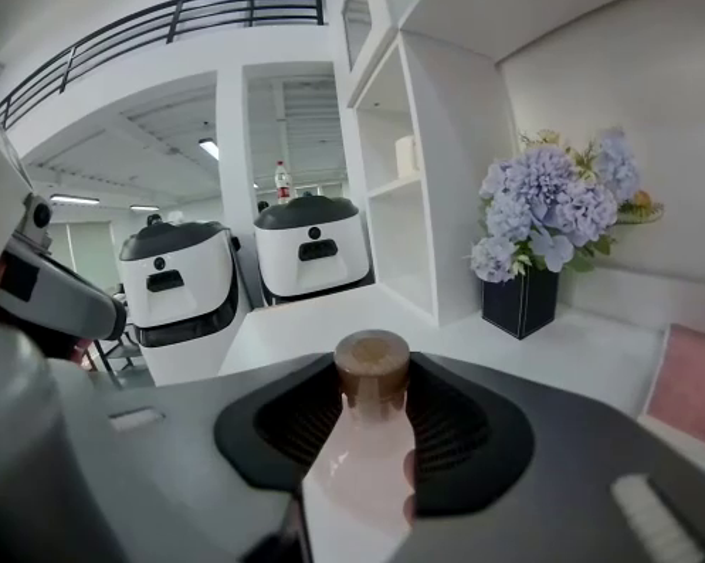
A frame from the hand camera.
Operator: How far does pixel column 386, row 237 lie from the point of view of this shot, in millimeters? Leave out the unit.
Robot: 573
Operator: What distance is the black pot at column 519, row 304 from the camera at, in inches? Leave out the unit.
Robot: 9.5
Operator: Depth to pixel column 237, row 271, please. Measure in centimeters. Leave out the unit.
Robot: 123.5
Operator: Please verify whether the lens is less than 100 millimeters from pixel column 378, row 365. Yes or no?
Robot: Yes.
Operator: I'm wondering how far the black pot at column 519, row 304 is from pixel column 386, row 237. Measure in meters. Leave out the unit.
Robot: 0.391
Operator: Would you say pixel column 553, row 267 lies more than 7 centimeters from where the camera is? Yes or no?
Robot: Yes.
